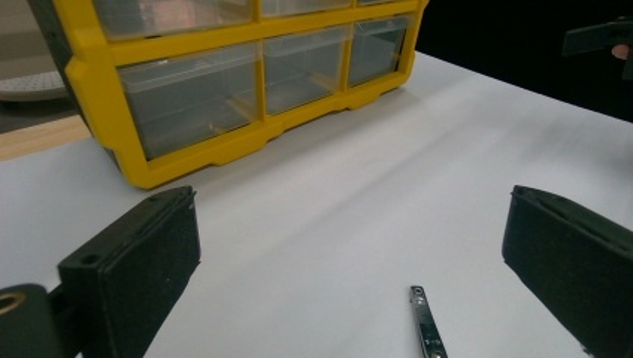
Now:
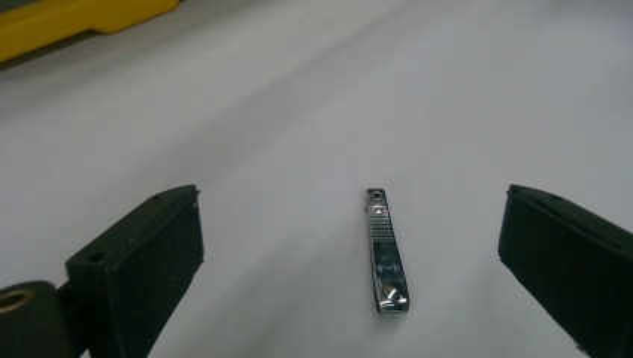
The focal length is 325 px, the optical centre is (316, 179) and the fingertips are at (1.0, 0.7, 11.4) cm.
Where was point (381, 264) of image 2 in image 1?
[427, 339]
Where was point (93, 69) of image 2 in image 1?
[210, 190]
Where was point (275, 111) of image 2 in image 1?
[339, 226]
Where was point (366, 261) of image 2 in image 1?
[414, 338]
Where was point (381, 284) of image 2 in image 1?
[428, 353]
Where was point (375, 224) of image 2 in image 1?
[419, 311]
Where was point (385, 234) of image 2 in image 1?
[427, 318]
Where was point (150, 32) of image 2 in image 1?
[247, 164]
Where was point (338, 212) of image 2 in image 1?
[390, 302]
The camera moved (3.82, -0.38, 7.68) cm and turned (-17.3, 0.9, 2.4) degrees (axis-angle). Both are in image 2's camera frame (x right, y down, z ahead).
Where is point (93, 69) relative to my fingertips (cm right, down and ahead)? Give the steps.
In image 1: (210, 190)
Lens distortion: small
With the camera's turn undone = (210, 190) rotated by (17.3, -0.9, -2.4) degrees = (199, 94)
Disparity in x = 199 - 93 = 106 px
Pixels from centre = 199 - 316 = -117 px
Depth = (focal length * move right - pixels from centre * move ahead) / disparity = (325 * 3.82 - (-117) * 7.68) / 106 = (1241.5 - (-898.56)) / 106 = 2140.06 / 106 = 20.2 cm
Right of the camera ~ -14.1 cm
Down from the camera ~ -6.9 cm
Offset = (right, down, depth) - fingertips = (-14.1, -6.9, 20.2) - (1.0, 0.7, 11.4) = (-15.1, -7.6, 8.8) cm
If I closed now, would that point be between the fingertips? no
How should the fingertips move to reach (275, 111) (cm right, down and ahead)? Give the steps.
In image 1: (339, 226)
Lens distortion: small
With the camera's turn undone = (339, 226) rotated by (17.3, -0.9, -2.4) degrees = (334, 126)
Disparity in x = 334 - 275 = 59 px
Pixels from centre = 334 - 316 = 18 px
Depth = (focal length * move right - pixels from centre * move ahead) / disparity = (325 * 3.82 - 18 * 7.68) / 59 = (1241.5 - 138.24) / 59 = 1103.26 / 59 = 18.7 cm
Right of the camera = (x - centre x) * depth / focal length = (275 - 316) * 18.7 / 325 = -2.4 cm
Down from the camera = (y - centre y) * depth / focal length = (111 - 179) * 18.7 / 325 = -3.9 cm
Offset = (right, down, depth) - fingertips = (-2.4, -3.9, 18.7) - (1.0, 0.7, 11.4) = (-3.4, -4.6, 7.3) cm
If I closed now, would that point be between the fingertips? no
